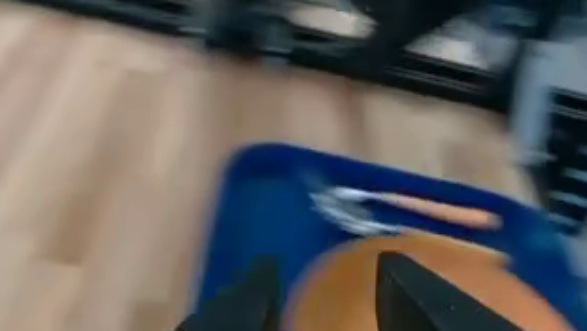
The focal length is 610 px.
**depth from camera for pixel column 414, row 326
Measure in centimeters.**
It's about 8.3 cm away.

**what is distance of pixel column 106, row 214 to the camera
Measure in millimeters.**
Approximately 533 mm.

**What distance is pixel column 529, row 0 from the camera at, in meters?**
It's about 0.764 m away.

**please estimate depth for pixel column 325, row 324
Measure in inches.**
The depth is 18.5 in.

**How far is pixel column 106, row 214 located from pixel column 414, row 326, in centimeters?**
approx 48.6 cm

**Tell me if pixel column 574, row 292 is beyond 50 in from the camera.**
no

